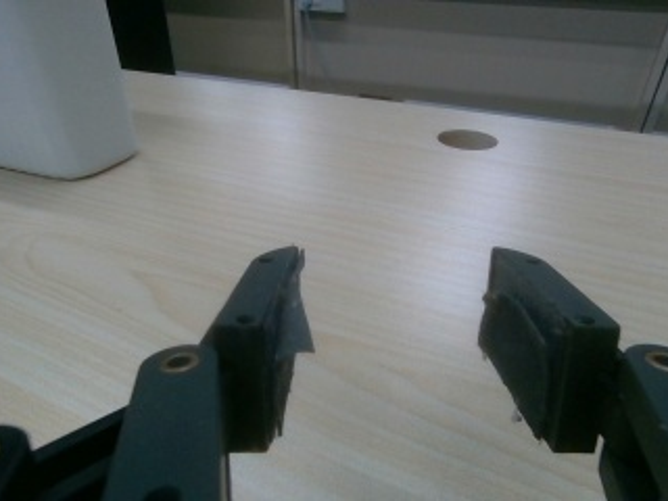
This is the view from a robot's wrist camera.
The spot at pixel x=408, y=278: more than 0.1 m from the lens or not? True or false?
True

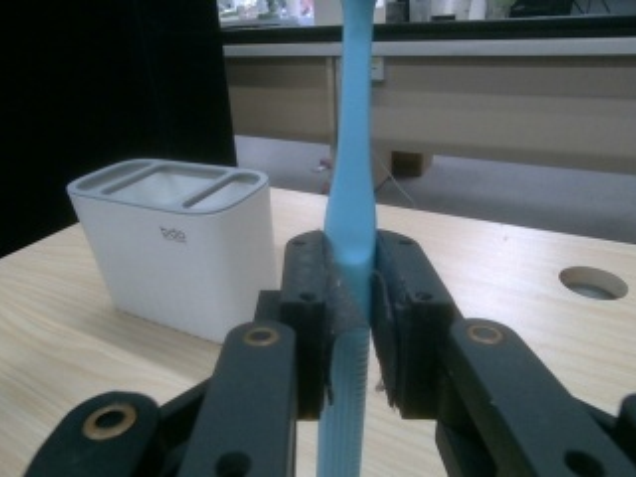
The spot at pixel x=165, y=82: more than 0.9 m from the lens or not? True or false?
True

